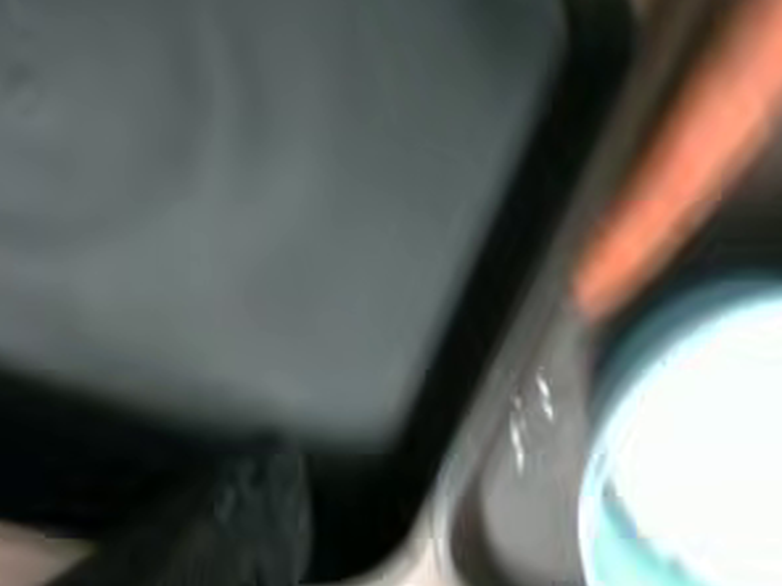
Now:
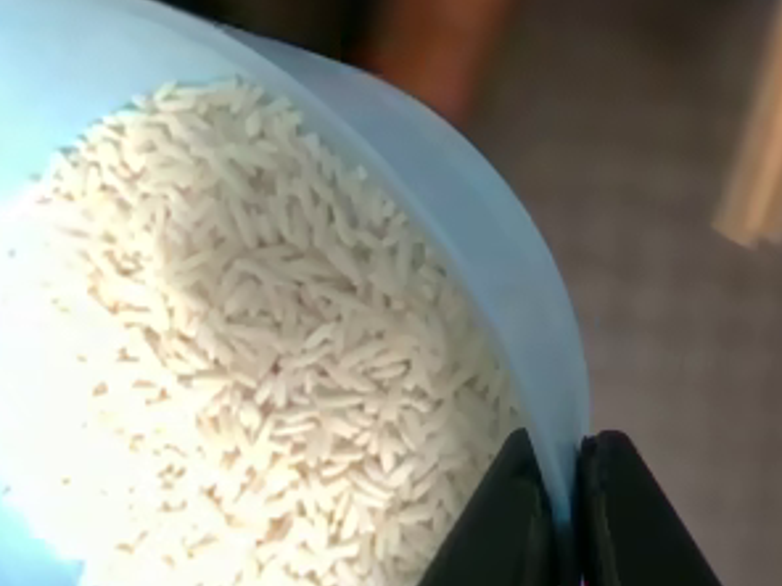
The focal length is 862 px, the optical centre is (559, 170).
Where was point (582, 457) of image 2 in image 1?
on the gripper
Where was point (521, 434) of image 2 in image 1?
on the gripper
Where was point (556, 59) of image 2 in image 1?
out of view
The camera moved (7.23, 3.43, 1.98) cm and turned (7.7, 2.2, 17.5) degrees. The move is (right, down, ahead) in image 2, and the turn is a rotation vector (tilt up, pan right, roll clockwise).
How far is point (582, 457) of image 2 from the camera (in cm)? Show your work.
Same point in image 1: it moves with the camera, so can't triangulate
Depth by eye ≈ 8.7 cm
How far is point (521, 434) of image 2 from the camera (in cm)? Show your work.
Same point in image 1: it moves with the camera, so can't triangulate
Depth by eye ≈ 8.8 cm
